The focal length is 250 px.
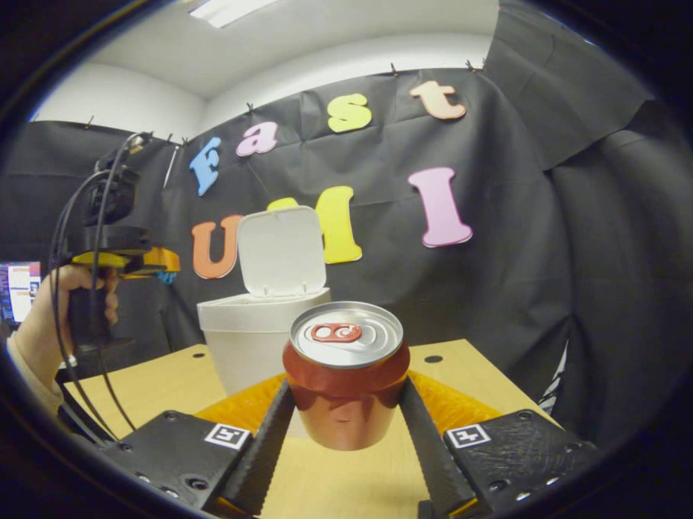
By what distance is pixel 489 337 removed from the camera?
2.224ft

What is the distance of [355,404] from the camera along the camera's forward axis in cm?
9.3

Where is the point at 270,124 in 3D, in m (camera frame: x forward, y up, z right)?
(1.005, 0.773, -0.384)

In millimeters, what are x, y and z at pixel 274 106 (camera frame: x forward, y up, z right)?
(1016, 926, -385)

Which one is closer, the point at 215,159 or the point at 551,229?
the point at 551,229

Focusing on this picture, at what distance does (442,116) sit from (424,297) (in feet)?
2.579

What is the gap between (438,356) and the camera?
0.647 m

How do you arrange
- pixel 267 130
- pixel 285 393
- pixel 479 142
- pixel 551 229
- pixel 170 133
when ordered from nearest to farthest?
pixel 285 393 < pixel 551 229 < pixel 479 142 < pixel 267 130 < pixel 170 133

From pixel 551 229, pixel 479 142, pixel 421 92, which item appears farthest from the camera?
pixel 421 92

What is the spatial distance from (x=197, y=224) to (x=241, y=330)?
963 mm

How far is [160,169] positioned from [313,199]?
1079mm

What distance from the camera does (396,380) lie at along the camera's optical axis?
0.098m

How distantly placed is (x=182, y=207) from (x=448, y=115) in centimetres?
133.3

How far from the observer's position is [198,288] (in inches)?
38.48

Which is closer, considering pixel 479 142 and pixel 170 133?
pixel 479 142

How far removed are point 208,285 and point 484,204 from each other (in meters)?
1.152

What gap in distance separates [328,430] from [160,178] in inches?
62.77

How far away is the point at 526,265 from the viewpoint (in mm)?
640

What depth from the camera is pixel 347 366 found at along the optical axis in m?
0.090

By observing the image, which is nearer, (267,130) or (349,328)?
(349,328)

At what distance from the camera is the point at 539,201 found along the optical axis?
619 mm

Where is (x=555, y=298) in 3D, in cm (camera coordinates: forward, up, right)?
(58.8, -14.1, 70.2)

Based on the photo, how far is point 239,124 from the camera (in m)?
1.066
